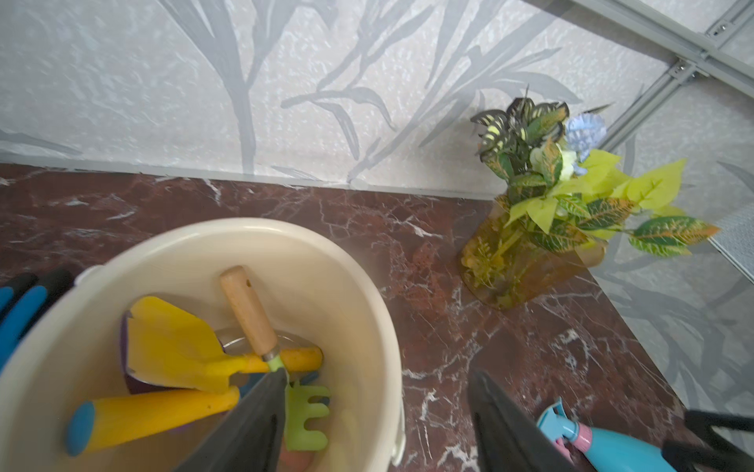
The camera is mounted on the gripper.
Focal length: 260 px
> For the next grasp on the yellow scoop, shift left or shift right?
left
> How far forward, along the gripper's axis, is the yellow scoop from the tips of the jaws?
about 7.4 cm
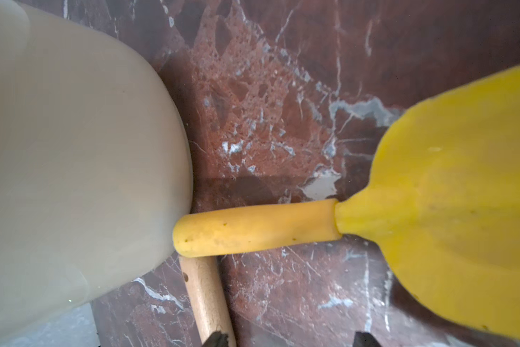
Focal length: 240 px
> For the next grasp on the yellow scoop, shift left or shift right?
right
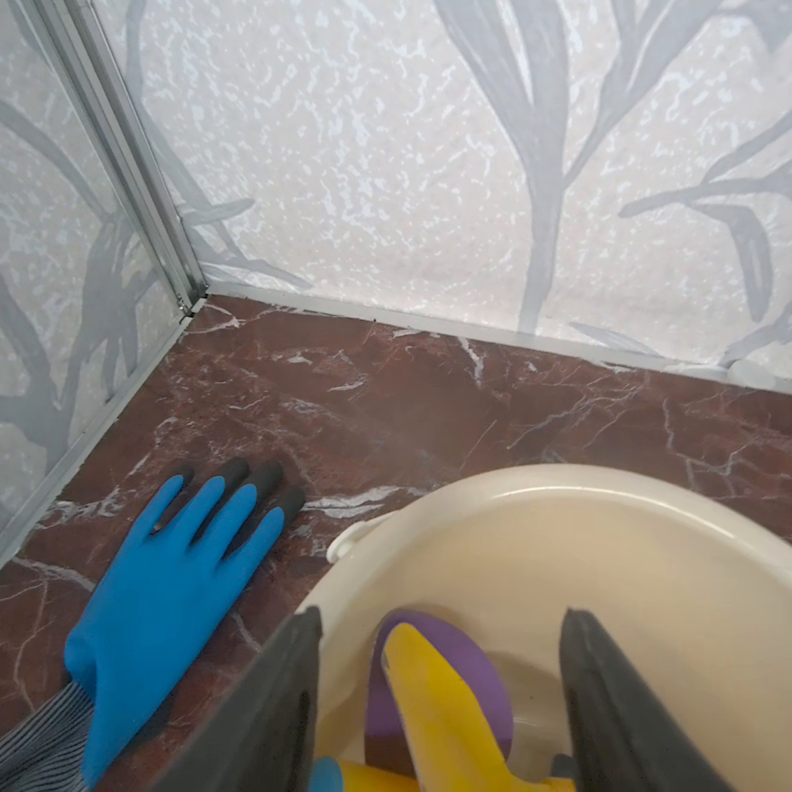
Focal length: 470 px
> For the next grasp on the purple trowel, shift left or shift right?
left
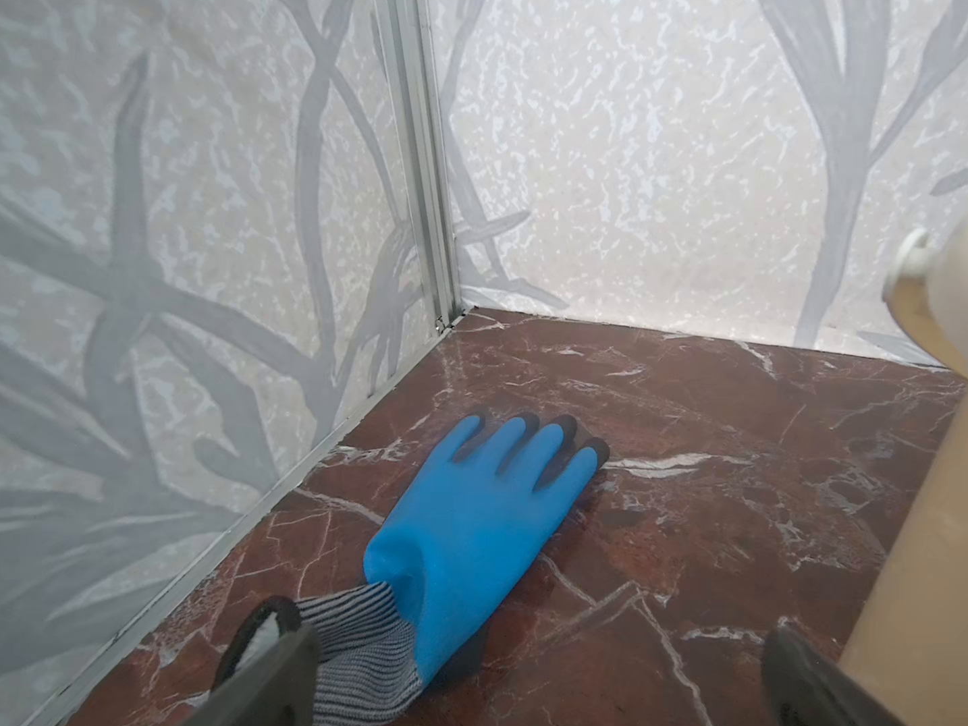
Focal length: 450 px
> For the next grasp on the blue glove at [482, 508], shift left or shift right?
left
